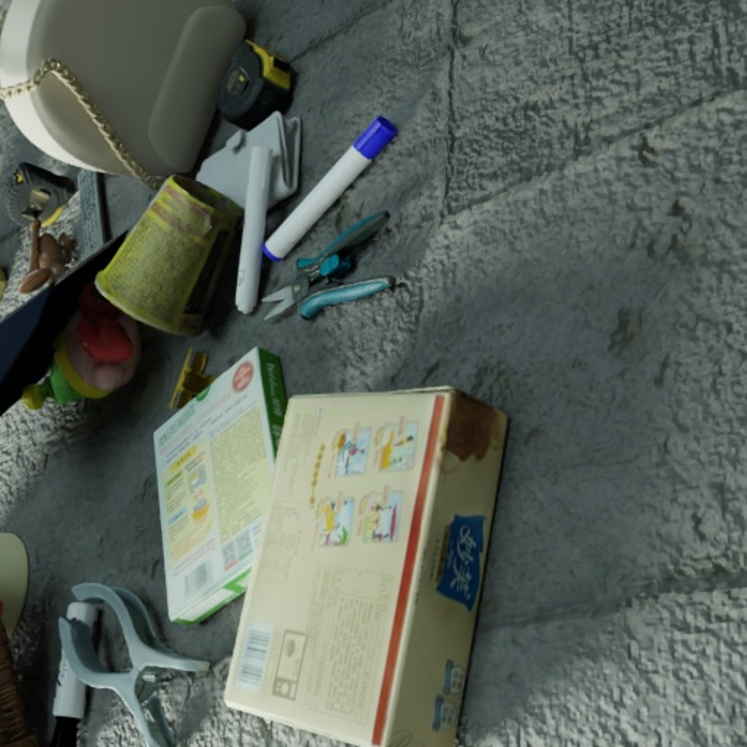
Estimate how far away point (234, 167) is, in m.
1.11
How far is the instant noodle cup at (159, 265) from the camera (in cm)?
109.4
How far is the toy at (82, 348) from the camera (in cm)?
119.8
